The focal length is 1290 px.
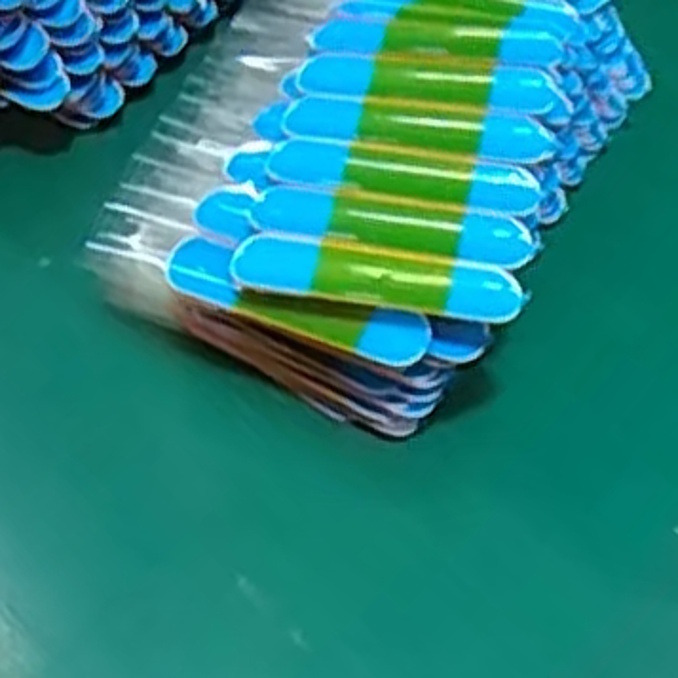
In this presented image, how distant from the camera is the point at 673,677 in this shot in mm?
257

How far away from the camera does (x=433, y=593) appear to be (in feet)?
0.898

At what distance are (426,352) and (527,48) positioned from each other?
92mm

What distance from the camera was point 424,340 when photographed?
279 millimetres

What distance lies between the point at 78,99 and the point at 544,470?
0.162 metres

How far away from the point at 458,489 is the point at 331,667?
0.166 ft

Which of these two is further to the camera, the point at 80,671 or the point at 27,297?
the point at 27,297

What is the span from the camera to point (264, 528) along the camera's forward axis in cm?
28.6

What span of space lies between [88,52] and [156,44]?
26 millimetres

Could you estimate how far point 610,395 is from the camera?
30.0 centimetres

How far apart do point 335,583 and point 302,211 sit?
3.28 inches

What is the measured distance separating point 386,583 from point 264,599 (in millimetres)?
26

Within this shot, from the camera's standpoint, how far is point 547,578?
27.1cm

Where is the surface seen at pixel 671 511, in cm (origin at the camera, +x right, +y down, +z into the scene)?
(7.0, 3.6, 28.2)

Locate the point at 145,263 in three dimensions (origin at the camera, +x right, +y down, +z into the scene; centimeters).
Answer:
(-4.7, -1.8, 30.7)

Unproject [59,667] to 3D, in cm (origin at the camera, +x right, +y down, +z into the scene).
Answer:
(-5.7, 6.7, 26.3)

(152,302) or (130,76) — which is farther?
(130,76)

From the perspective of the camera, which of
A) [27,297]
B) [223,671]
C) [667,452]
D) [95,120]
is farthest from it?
[95,120]

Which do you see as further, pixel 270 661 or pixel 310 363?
pixel 310 363

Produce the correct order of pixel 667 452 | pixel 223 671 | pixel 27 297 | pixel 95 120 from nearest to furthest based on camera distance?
1. pixel 223 671
2. pixel 667 452
3. pixel 27 297
4. pixel 95 120

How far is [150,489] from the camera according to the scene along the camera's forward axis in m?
0.291

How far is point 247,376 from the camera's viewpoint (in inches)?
12.20

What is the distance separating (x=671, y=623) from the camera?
26.5cm
